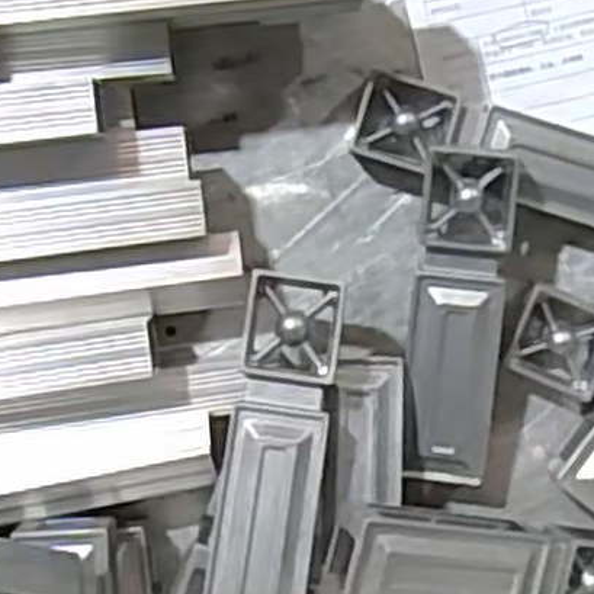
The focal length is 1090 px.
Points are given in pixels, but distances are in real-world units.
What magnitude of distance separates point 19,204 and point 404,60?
193 mm

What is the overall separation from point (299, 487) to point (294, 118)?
17.4 centimetres

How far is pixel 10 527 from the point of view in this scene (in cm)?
50.8

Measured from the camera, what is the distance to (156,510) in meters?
0.537

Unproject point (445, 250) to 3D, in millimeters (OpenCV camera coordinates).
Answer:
(68, -22, 497)

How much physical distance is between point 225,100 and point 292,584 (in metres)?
0.222

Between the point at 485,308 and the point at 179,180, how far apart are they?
150 millimetres

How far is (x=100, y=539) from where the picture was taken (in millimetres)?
496

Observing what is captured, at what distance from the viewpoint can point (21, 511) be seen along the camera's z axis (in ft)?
1.682

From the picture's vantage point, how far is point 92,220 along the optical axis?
0.491m

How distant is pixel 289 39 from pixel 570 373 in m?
0.211

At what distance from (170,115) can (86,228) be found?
71 millimetres

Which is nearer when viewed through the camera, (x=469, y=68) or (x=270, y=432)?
(x=270, y=432)

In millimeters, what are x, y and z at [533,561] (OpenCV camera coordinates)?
(105, 115, 494)

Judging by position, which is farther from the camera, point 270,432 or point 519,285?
point 519,285

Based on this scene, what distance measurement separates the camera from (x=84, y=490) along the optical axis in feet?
1.726

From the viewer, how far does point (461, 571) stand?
0.481 meters

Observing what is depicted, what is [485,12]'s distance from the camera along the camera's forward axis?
0.518 metres

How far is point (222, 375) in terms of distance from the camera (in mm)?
516

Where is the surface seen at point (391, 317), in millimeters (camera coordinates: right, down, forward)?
(46, 9, 537)
